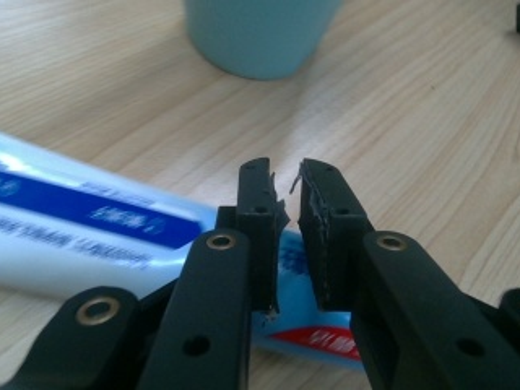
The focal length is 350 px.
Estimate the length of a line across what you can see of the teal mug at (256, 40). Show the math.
Physical size ≈ 6.2 cm
Edge pixels: (190, 40), (320, 40)
Size in pixels = 320 - 190 = 130 px
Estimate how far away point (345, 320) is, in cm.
8.4
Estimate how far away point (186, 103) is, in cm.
16.1
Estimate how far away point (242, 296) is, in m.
0.060
